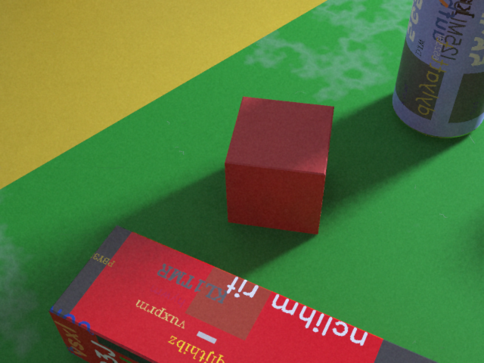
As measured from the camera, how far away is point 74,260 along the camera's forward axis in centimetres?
31.2

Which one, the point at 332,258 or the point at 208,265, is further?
the point at 332,258

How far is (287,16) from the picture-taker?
1.716m

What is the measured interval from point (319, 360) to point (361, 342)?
1.8cm

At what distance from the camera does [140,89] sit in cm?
153.0

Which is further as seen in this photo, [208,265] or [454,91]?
[454,91]

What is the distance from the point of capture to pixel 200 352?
0.238 m

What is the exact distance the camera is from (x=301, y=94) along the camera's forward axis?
0.388 metres

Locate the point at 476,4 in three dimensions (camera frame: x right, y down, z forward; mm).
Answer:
(108, -81, 292)

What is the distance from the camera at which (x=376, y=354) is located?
23.6 cm

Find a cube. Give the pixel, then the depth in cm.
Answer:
[278,164], 28.9 cm

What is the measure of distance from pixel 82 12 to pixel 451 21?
5.212 feet

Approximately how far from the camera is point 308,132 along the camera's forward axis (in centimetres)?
30.2

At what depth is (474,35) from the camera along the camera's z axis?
30.4cm

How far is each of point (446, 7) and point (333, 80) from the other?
10.7 centimetres

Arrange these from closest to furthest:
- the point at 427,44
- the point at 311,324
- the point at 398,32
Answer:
the point at 311,324 → the point at 427,44 → the point at 398,32

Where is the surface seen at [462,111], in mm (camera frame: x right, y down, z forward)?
(119, -38, 341)

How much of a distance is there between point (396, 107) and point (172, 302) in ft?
0.614
